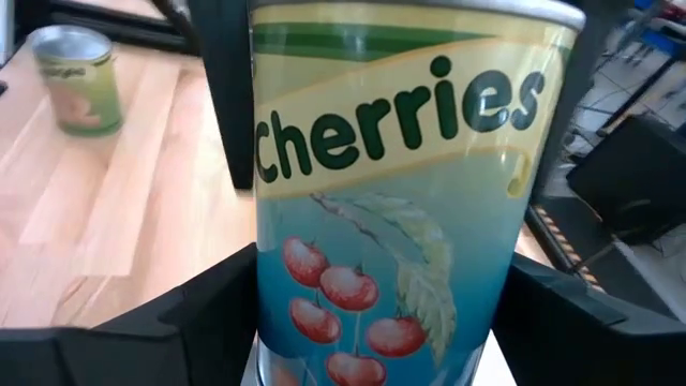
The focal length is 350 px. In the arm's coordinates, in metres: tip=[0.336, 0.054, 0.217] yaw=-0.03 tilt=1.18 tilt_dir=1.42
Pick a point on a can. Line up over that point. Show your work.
Can: pixel (72, 48)
Going straight down, the gripper lands: below the image
Offset right in the image ≈ -0.260 m
Offset up in the image ≈ 0.288 m
Image right, in the arm's axes = (cos(yaw), sin(yaw)) = (cos(-0.03), sin(-0.03)) = (1.000, -0.030)
Image up, in the arm's axes = (-sin(yaw), cos(yaw)) = (0.030, 1.000)
Move = offset right × image right + offset up × image up = -0.260 × (1.000, -0.030) + 0.288 × (0.030, 1.000) = (-0.251, 0.296) m
Goal = tip + move = (0.336, 0.054) + (-0.251, 0.296) = (0.085, 0.350) m
Distance to move = √((-0.251)² + 0.296²) = 0.388 m
Lined up to begin with (within 0.02 m)? 0.388 ≥ 0.02, so no
